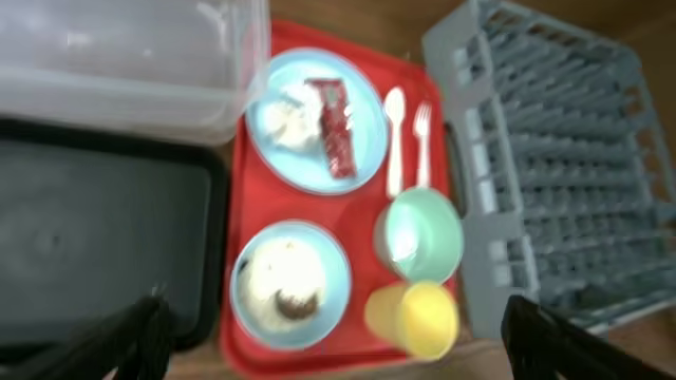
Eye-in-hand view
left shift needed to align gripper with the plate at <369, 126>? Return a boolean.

False

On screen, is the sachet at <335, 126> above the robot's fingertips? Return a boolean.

True.

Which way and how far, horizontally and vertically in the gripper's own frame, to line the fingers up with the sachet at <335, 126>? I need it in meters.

0.006 meters left; 0.044 meters down.

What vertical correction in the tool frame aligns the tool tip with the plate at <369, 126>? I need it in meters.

0.053 meters down.

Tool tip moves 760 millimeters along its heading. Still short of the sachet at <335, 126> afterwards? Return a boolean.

False

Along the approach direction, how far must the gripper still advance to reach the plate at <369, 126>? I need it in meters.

0.384 meters forward.

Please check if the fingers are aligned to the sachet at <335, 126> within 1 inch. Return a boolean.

False

